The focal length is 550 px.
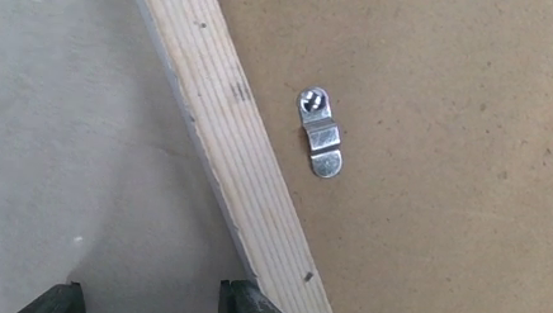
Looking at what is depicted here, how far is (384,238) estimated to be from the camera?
148 millimetres

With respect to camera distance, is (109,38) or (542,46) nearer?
(109,38)

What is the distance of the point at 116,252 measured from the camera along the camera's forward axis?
141mm

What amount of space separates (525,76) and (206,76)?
0.082m

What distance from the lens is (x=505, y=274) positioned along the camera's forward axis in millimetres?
160

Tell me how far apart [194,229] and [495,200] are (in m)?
0.080

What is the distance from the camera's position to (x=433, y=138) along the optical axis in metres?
0.148

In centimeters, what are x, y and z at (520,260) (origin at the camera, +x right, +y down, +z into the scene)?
(6.6, 2.9, 16.0)

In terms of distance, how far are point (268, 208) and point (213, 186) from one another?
15 mm

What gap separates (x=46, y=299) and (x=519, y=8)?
0.135 metres

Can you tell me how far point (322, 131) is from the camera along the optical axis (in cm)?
14.0

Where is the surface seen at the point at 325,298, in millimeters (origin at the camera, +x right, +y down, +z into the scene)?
(13, 38, 146)

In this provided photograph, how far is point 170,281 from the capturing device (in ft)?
0.480

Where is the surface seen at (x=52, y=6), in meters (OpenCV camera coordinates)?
(-0.054, -0.036, 0.127)

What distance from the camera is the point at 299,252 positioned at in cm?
14.2

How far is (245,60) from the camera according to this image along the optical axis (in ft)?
0.434

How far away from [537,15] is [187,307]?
4.62 inches

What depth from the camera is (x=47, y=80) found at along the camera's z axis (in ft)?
0.422

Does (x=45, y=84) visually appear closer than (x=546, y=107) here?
Yes

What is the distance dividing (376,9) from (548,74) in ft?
0.163

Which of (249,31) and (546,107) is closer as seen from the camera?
(249,31)
